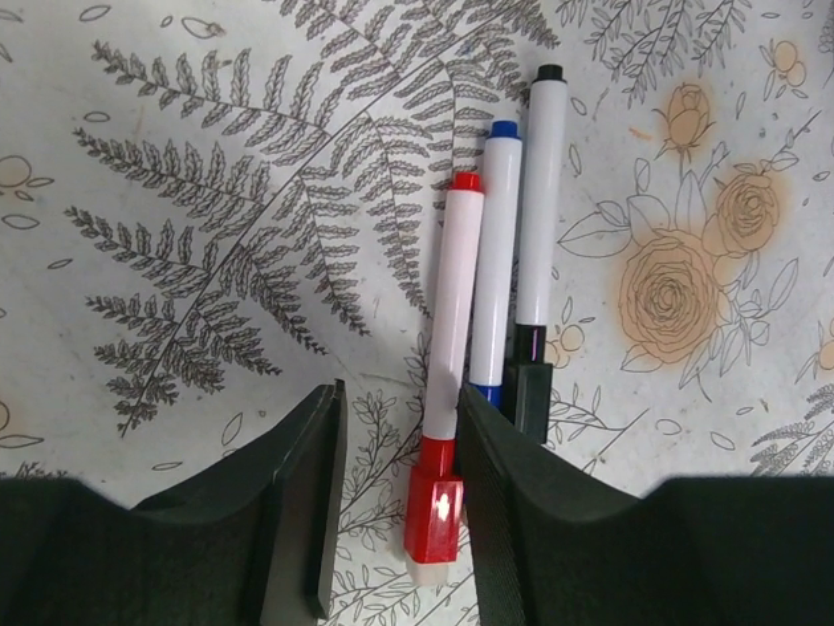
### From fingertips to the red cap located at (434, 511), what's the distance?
Around 3.4 centimeters, I'd say.

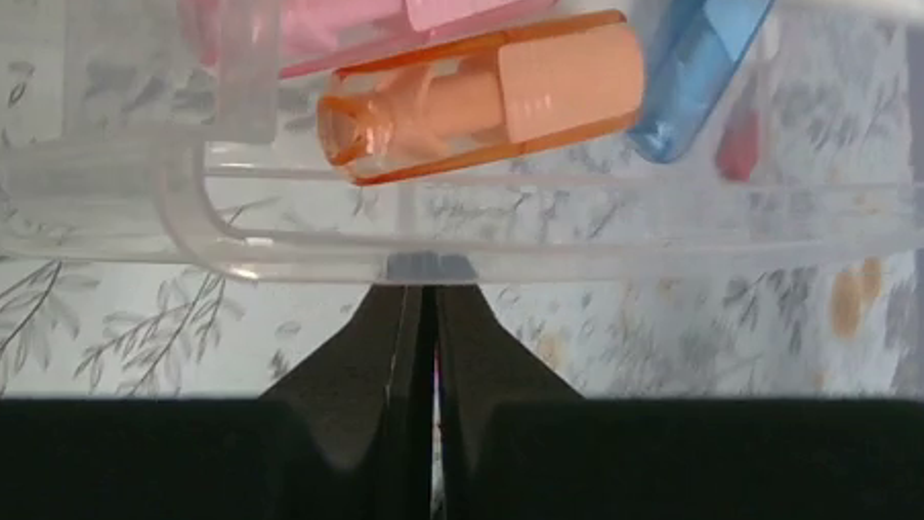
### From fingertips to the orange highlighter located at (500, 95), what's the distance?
Around 3.3 centimeters, I'd say.

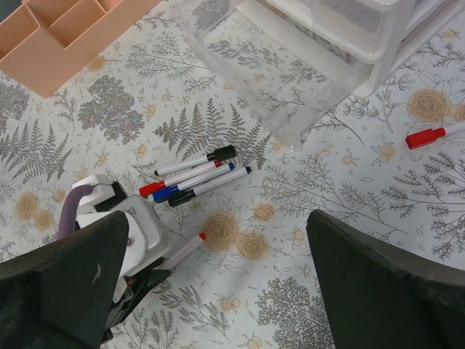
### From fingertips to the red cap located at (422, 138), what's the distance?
Around 27.4 centimeters, I'd say.

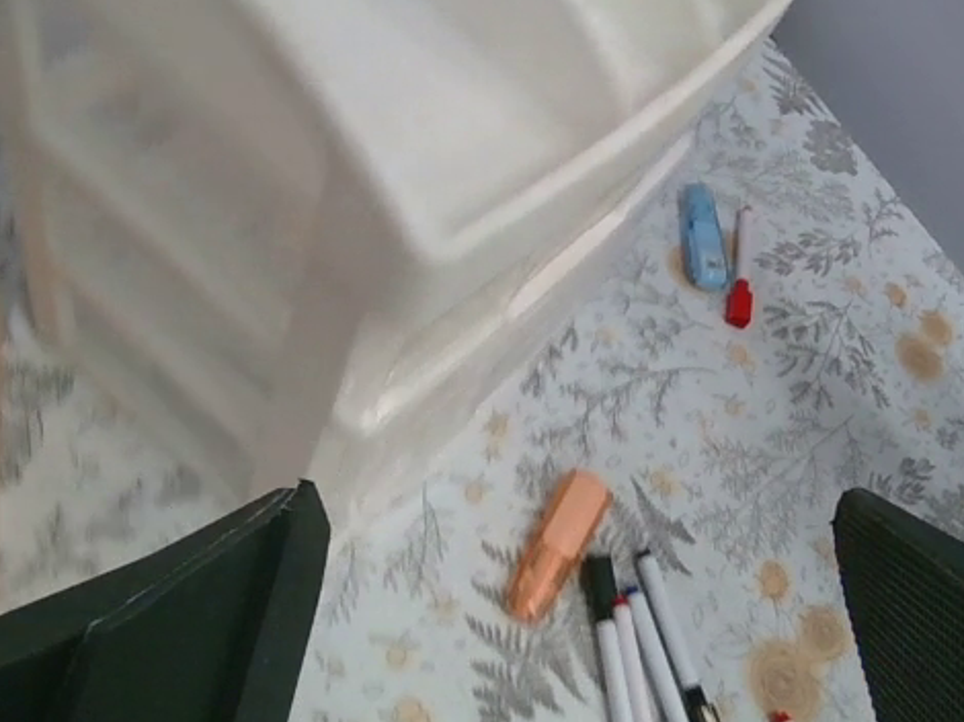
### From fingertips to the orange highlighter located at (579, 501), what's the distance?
Around 29.9 centimeters, I'd say.

